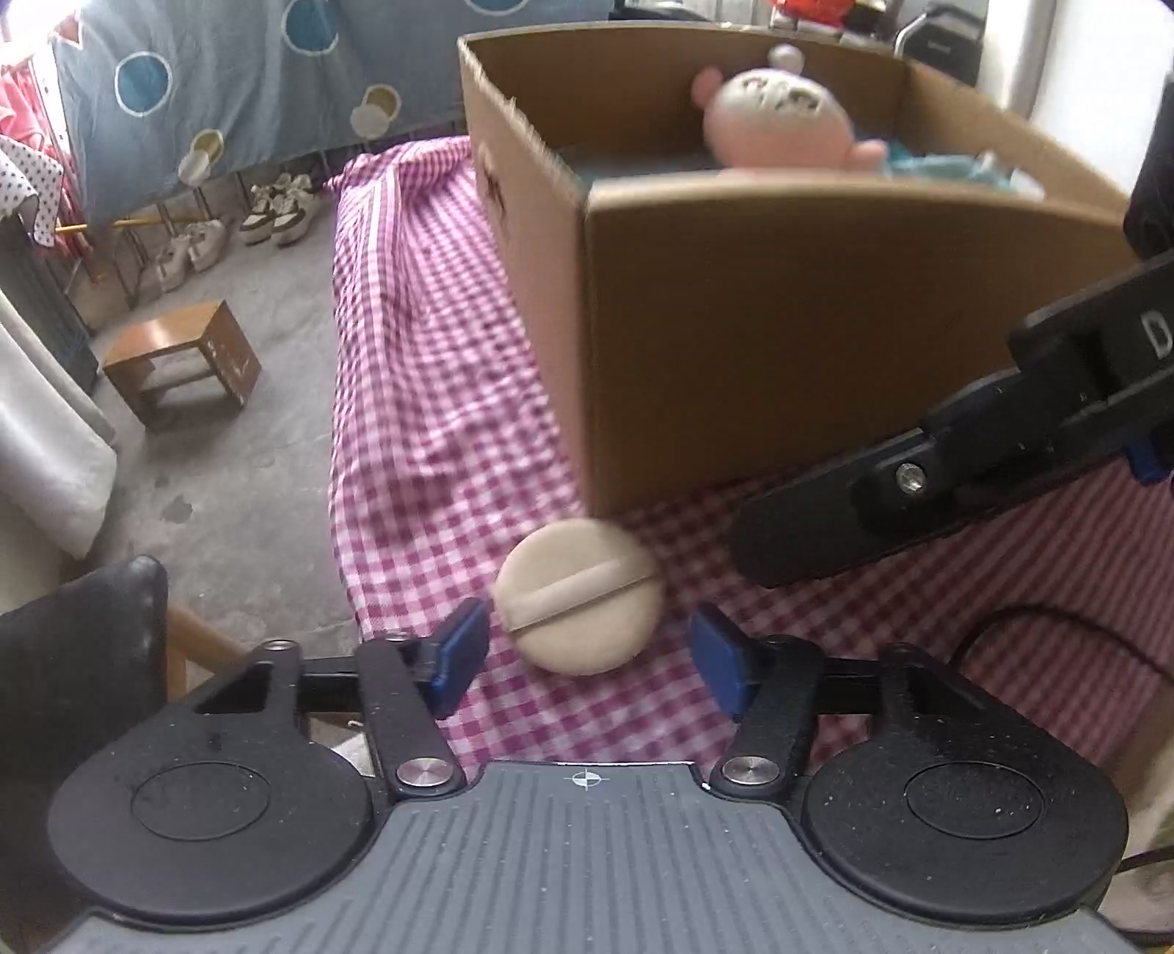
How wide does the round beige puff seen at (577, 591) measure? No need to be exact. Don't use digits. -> four centimetres
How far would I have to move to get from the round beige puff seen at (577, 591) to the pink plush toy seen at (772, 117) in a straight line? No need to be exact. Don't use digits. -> twenty-seven centimetres
